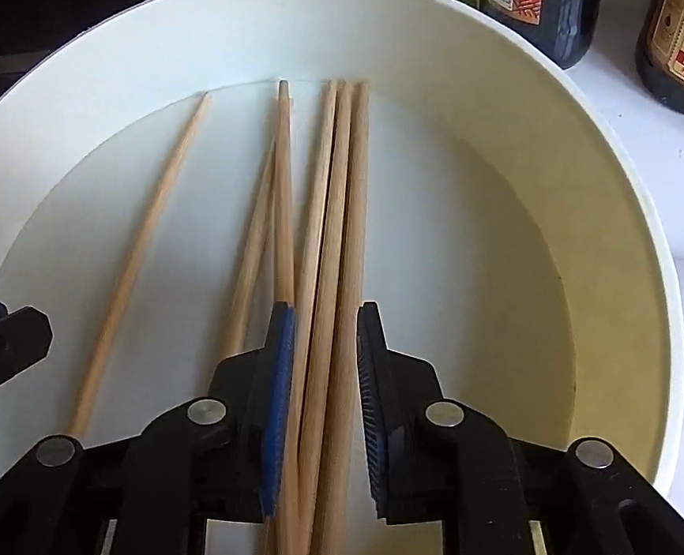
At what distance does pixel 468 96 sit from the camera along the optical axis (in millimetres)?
165

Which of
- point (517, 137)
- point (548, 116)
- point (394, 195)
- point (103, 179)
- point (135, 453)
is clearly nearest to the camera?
point (135, 453)

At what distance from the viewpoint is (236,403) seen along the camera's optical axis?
3.33 inches

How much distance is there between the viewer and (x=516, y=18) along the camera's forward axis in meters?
0.19

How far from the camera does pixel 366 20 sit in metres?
0.17

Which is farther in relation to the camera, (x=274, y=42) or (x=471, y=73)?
(x=274, y=42)

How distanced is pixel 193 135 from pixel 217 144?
16mm

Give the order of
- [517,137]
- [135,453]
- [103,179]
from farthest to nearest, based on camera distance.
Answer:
[103,179], [517,137], [135,453]

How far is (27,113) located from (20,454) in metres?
0.16

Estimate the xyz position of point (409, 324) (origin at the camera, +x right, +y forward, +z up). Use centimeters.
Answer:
(2.3, 16.3, -1.6)

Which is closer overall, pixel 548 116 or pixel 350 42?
pixel 548 116

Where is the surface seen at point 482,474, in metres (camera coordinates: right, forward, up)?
(0.021, 0.067, -0.030)

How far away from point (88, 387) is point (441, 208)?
153mm

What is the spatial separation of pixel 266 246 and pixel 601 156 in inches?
4.79

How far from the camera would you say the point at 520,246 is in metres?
0.17

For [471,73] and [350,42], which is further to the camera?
[350,42]

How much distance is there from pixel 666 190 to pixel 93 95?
0.910ft

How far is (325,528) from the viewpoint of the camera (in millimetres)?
138

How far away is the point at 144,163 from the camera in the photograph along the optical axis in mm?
213

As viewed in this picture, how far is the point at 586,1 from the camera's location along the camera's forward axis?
181mm

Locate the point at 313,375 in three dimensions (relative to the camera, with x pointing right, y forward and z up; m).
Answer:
(-0.009, 0.157, -0.032)

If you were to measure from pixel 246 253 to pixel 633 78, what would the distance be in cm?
21.7

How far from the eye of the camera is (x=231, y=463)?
0.07 metres
